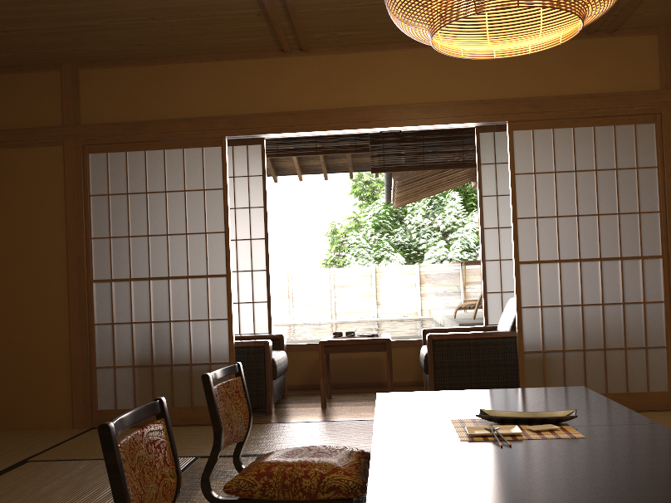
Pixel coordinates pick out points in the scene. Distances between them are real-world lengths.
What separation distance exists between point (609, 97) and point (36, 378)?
4.28 m

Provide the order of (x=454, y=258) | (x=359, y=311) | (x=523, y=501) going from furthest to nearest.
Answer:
(x=454, y=258), (x=359, y=311), (x=523, y=501)

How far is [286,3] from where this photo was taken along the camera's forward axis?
13.8 ft

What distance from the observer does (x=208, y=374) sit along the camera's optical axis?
3002 mm

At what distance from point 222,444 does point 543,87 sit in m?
3.21

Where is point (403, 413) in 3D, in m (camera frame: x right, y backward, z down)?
(0.27, -2.94, 0.65)

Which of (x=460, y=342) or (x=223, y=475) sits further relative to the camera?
(x=460, y=342)

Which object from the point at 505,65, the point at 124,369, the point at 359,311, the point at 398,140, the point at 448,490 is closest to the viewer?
the point at 448,490

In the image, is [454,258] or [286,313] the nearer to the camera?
[286,313]

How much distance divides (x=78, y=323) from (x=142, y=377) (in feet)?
11.0

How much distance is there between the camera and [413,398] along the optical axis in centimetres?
333

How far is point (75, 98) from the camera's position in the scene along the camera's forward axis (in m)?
5.09

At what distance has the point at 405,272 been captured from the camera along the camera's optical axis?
12.6 m

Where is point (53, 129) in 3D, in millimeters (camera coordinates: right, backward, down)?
(-1929, -5088, -831)

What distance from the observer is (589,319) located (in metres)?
7.98

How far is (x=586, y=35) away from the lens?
4.87 m

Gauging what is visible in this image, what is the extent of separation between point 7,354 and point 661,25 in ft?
16.0

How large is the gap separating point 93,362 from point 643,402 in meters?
3.67

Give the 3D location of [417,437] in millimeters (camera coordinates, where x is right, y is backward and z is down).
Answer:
(275, -2455, 627)

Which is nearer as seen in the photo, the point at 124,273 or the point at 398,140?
the point at 398,140

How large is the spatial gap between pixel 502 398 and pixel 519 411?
358mm

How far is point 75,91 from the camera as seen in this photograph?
16.7 ft

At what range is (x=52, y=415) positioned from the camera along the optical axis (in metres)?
5.00
